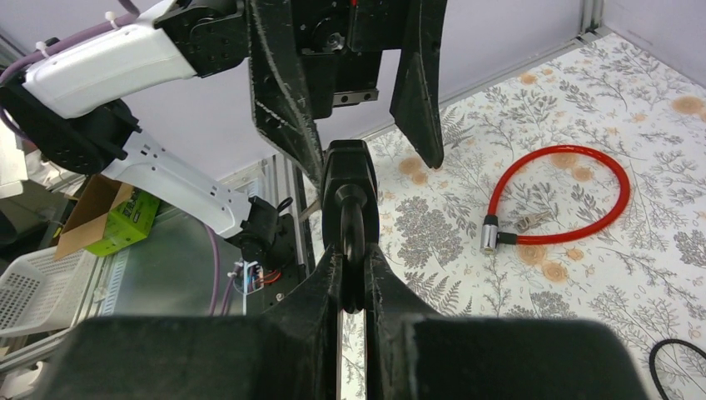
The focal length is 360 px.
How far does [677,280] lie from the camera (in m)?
0.438

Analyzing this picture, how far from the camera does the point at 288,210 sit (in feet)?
2.521

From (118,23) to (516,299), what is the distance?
0.557m

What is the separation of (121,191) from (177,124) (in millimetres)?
223

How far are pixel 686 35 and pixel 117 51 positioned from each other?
0.813m

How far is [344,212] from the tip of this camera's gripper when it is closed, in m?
0.016

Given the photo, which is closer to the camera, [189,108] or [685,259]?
[685,259]

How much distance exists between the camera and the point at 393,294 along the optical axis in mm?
89

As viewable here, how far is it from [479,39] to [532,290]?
55.0cm

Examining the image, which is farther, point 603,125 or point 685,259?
point 603,125

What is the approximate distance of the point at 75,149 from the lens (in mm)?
405

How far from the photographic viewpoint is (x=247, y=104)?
78.5cm

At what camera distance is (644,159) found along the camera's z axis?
54.1 cm

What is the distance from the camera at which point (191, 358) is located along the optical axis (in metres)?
0.032

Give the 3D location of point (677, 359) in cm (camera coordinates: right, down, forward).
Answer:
(35.6, 17.2, 39.5)

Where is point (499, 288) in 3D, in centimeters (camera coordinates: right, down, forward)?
(20.4, 12.0, 51.0)

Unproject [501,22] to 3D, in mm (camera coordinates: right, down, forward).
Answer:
(306, -381, 752)

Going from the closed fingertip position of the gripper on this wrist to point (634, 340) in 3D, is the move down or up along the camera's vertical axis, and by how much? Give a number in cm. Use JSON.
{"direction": "down", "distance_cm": 14.2}

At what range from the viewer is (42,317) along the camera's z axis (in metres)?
1.035

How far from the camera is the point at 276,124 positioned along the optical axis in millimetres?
243

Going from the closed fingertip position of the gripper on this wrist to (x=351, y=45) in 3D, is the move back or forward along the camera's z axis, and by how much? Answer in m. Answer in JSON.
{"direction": "forward", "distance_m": 0.097}

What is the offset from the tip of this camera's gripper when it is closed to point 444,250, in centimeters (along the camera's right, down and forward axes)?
(14.3, 5.6, 42.9)

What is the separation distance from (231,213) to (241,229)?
0.105 feet

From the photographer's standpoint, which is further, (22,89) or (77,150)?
(77,150)

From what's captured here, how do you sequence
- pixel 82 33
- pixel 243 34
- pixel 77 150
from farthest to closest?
pixel 77 150 > pixel 82 33 > pixel 243 34

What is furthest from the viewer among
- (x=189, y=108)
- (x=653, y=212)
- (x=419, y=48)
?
(x=189, y=108)

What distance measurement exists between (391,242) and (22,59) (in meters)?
0.520
